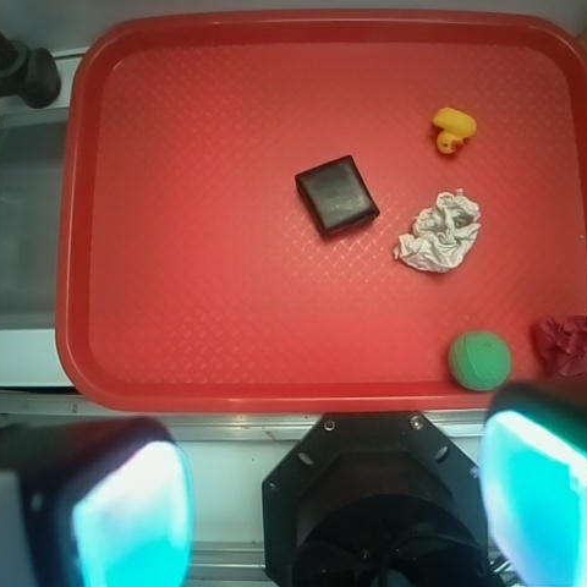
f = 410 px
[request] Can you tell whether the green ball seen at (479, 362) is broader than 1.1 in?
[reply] Yep
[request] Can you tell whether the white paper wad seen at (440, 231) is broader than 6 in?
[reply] Nope
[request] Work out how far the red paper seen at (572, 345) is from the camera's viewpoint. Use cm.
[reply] Roughly 29 cm
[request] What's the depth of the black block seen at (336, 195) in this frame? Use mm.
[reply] Roughly 292 mm
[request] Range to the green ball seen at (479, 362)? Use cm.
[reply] Roughly 28 cm
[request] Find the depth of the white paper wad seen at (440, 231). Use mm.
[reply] Roughly 308 mm
